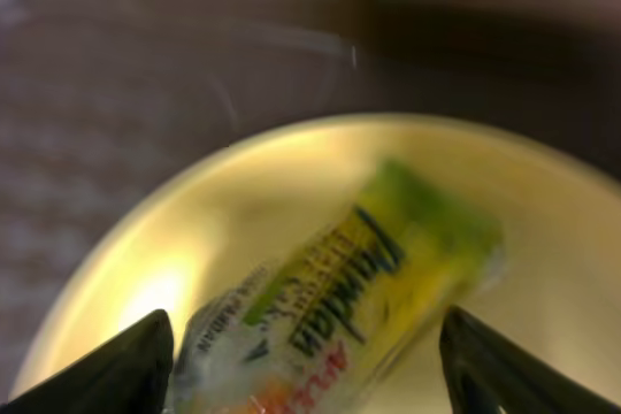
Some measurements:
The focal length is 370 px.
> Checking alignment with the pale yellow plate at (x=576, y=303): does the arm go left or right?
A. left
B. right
B.
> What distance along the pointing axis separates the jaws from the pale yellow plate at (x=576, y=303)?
1.2 centimeters
